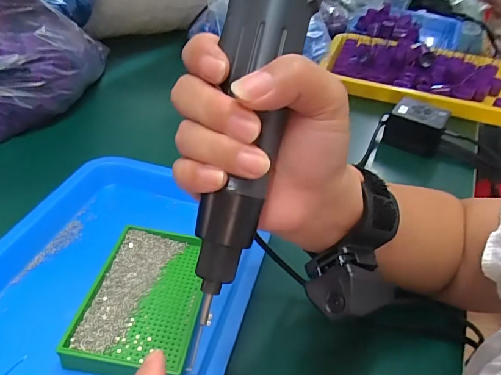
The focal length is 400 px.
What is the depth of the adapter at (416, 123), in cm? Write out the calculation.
Edges: (388, 117), (441, 136)
Actual span ≈ 8.8 cm
Apparent span = sqrt((441 - 388)^2 + (136 - 117)^2) = 56 px
Distance = focal length * actual span / apparent span = 400 * 8.8 / 56 = 62.9 cm
